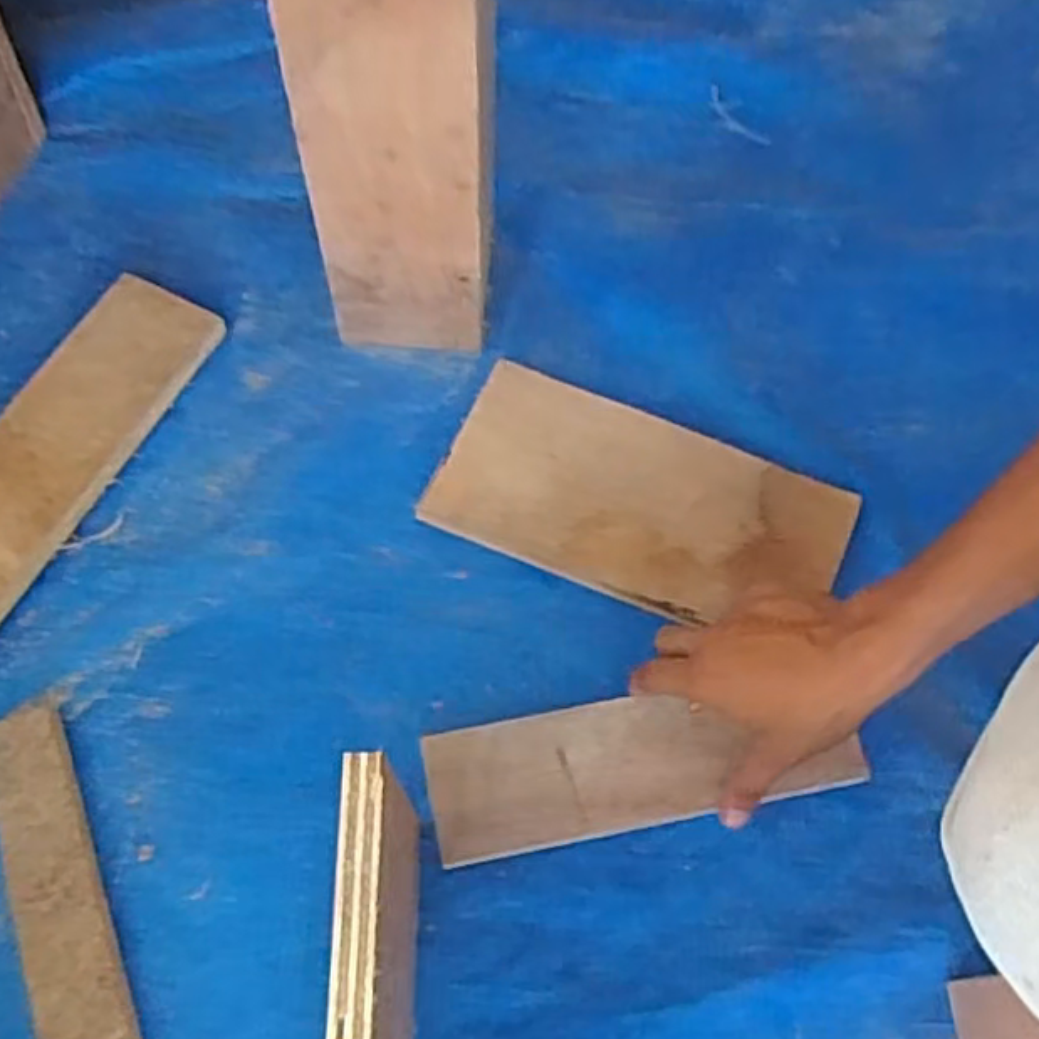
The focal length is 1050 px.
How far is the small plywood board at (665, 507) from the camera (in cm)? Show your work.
Edge pixels: (454, 437), (833, 585)
True size ~ 26.7 cm
Size in pixels = sqrt((833 - 454)**2 + (585 - 437)**2) = 407 px
Depth = focal length * true size / size in pixels = 1050 * 26.7 / 407 = 68.9 cm
